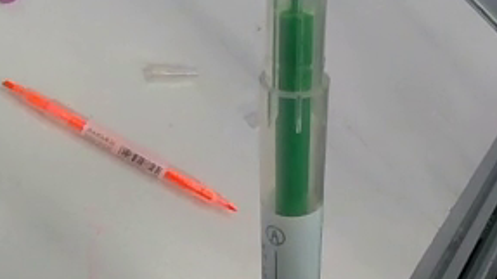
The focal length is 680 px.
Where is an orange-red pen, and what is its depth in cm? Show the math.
Position in the image: (85, 129)
Edge pixels: (4, 83), (233, 211)
Size in the image = √((233 - 4)² + (211 - 83)²) = 262 px
True size ≈ 13.6 cm
Depth = focal length × true size / size in the image = 680 × 13.6 / 262 = 35.3 cm
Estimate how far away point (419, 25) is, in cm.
57.5
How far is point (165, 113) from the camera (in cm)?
39.3
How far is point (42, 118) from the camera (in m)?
0.350
